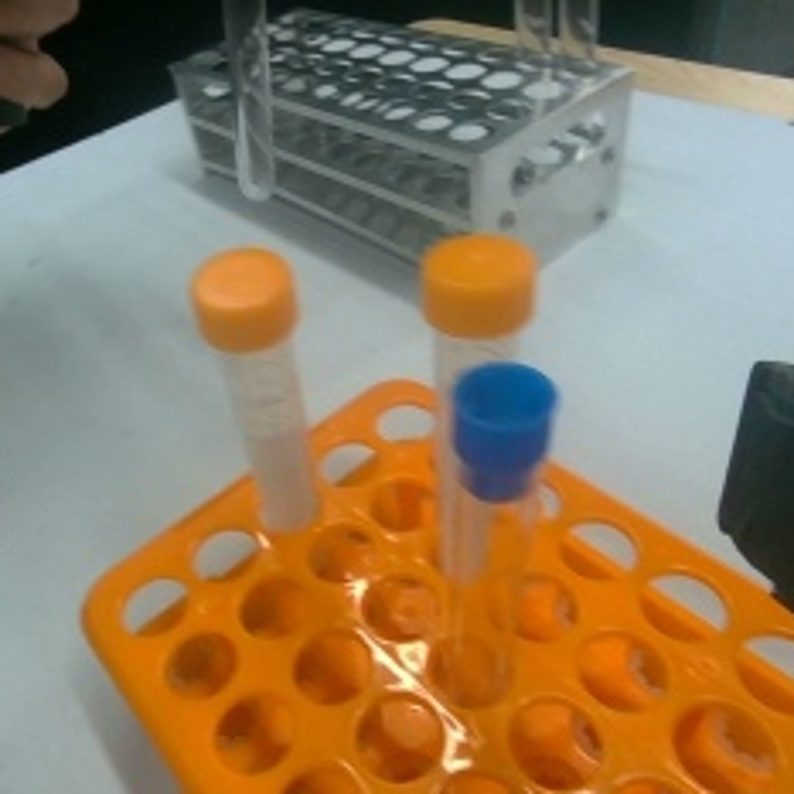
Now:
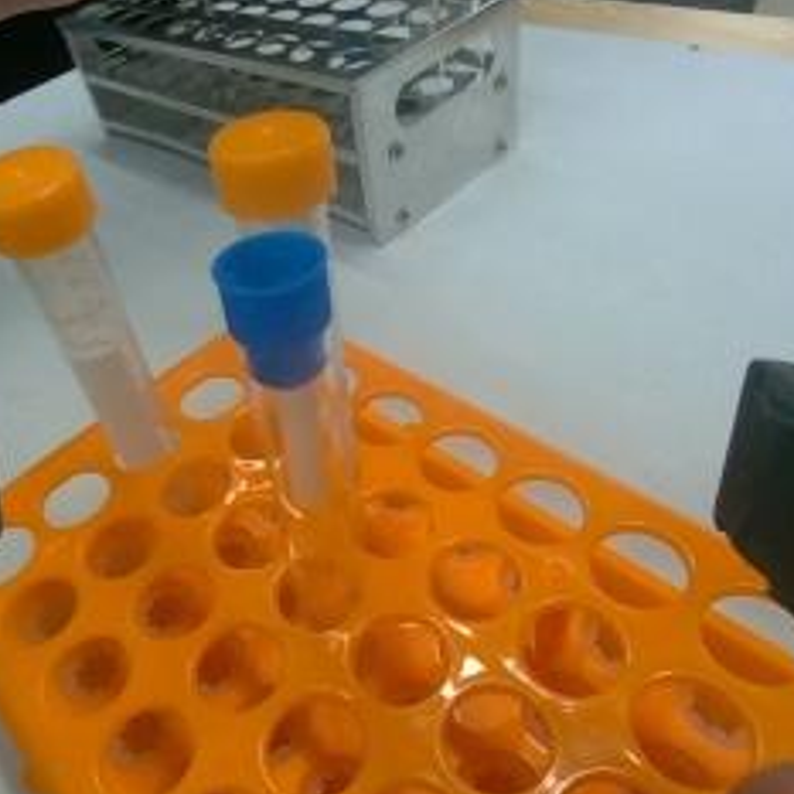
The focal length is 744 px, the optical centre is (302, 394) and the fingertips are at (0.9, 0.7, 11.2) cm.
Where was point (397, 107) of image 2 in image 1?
[512, 179]
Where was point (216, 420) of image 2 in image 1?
[356, 487]
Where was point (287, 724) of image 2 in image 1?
[442, 793]
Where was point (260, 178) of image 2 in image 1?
[472, 304]
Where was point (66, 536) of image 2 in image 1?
[219, 591]
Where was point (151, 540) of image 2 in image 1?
[299, 600]
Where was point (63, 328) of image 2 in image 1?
[247, 410]
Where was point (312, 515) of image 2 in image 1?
[465, 595]
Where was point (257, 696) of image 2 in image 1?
[400, 759]
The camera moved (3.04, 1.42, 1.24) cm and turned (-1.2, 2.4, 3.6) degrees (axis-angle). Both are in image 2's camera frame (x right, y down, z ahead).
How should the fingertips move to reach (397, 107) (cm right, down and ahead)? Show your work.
Same point in image 1: (512, 179)
Lens distortion: small
Without the rotation = (512, 179) rotated by (1.2, -2.4, -3.6) degrees = (466, 153)
Disparity in x = 466 − 397 = 69 px
Pixels from centre = 466 − 302 = 164 px
Depth = (focal length × move right − pixels from centre × move ahead) ÷ disparity = (744 × 3.04 − 164 × 1.24) ÷ 69 = (2261.76 − 203.36) ÷ 69 = 2058.4 ÷ 69 = 29.8 cm
Right of the camera = (x − centre x) × depth ÷ focal length = (397 − 302) × 29.8 ÷ 744 = 3.8 cm
Down from the camera = (y − centre y) × depth ÷ focal length = (107 − 394) × 29.8 ÷ 744 = -11.5 cm
From the fingertips = (right, down, depth) − fingertips = (3.8, -11.5, 29.8) − (0.9, 0.7, 11.2) = (2.9, -12.2, 18.6) cm
Between the fingers? no
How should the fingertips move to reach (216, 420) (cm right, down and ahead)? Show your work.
Same point in image 1: (356, 487)
Lens distortion: small
Without the rotation = (356, 487) rotated by (1.2, -2.4, -3.6) degrees = (330, 468)
Disparity in x = 330 − 216 = 114 px
Pixels from centre = 330 − 302 = 28 px
Depth = (focal length × move right − pixels from centre × move ahead) ÷ disparity = (744 × 3.04 − 28 × 1.24) ÷ 114 = (2261.76 − 34.72) ÷ 114 = 2227.04 ÷ 114 = 19.5 cm
Right of the camera = (x − centre x) × depth ÷ focal length = (216 − 302) × 19.5 ÷ 744 = -2.3 cm
Down from the camera = (y − centre y) × depth ÷ focal length = (420 − 394) × 19.5 ÷ 744 = 0.7 cm
From the fingertips = (right, down, depth) − fingertips = (-2.3, 0.7, 19.5) − (0.9, 0.7, 11.2) = (-3.2, 0.0, 8.3) cm
Between the fingers? no
